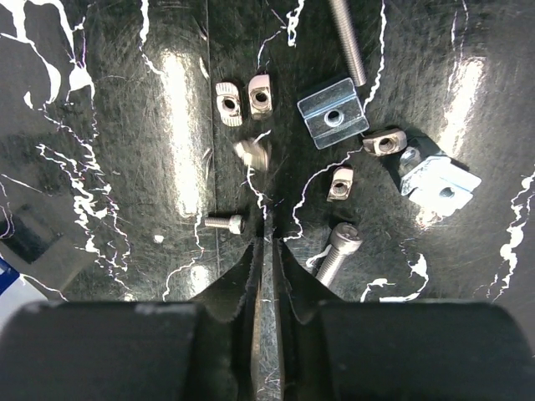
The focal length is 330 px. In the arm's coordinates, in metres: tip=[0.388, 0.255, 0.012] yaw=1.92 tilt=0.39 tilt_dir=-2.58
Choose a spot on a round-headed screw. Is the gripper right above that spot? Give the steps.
Round-headed screw: at (235, 225)
Where the gripper would land: (267, 244)
Error right in the picture: about -0.013 m
Error up in the picture: about 0.013 m
Picture right, in the arm's axes = (cos(yaw), sin(yaw)) = (cos(1.92), sin(1.92)) = (-0.342, 0.940)
Picture up, in the arm's axes = (-sin(yaw), cos(yaw)) = (-0.940, -0.342)
Move = error right * picture right + error up * picture up = -0.013 * (-0.342, 0.940) + 0.013 * (-0.940, -0.342) = (-0.008, -0.017) m
Goal = tip + move = (0.388, 0.255) + (-0.008, -0.017) = (0.380, 0.238) m
Length of the move = sqrt((-0.008)^2 + (-0.017)^2) = 0.019 m
Lined up (within 0.02 m)? 0.019 < 0.02, so yes
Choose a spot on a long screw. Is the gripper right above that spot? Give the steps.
Long screw: at (357, 73)
Where the gripper would land: (267, 244)
Error right in the picture: about 0.031 m
Error up in the picture: about 0.075 m
Picture right, in the arm's axes = (cos(yaw), sin(yaw)) = (cos(1.92), sin(1.92)) = (-0.342, 0.940)
Picture up, in the arm's axes = (-sin(yaw), cos(yaw)) = (-0.940, -0.342)
Move = error right * picture right + error up * picture up = 0.031 * (-0.342, 0.940) + 0.075 * (-0.940, -0.342) = (-0.081, 0.003) m
Goal = tip + move = (0.388, 0.255) + (-0.081, 0.003) = (0.307, 0.258) m
Length of the move = sqrt((-0.081)^2 + 0.003^2) = 0.081 m
Lined up (within 0.02 m)? 0.081 >= 0.02, so no
